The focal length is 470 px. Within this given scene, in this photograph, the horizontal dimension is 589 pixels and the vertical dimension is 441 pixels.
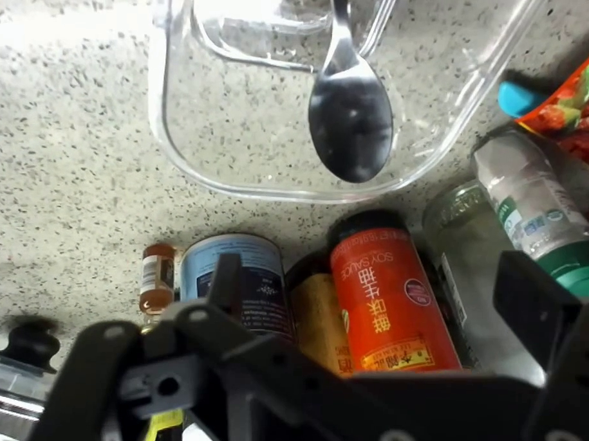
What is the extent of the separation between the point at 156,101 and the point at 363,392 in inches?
8.91

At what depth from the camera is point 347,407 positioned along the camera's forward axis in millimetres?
78

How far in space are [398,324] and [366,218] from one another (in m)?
0.091

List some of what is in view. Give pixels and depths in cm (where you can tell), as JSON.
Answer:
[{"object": "red-labelled soy sauce", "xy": [391, 301], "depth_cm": 31.6}, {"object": "spoon", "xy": [352, 121]}, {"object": "transparent bowl", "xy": [282, 196]}]

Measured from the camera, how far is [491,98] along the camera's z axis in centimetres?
30.3

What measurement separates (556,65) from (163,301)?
30.0cm

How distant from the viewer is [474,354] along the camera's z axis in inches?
13.30

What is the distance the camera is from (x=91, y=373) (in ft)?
0.305

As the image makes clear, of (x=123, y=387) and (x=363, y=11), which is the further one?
(x=363, y=11)

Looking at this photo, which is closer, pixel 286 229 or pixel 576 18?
pixel 576 18

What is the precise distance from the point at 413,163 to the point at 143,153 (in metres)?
0.184

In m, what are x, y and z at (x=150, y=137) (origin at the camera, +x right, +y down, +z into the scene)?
(-0.087, -0.050, 0.284)

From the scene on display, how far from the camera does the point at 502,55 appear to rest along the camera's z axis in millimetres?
279

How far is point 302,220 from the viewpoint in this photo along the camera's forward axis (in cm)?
36.8

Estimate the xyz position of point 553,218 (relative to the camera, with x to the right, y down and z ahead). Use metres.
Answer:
(0.148, -0.001, 0.273)

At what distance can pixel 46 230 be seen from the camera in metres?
0.332

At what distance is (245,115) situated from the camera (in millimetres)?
282

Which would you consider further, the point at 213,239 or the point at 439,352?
the point at 213,239
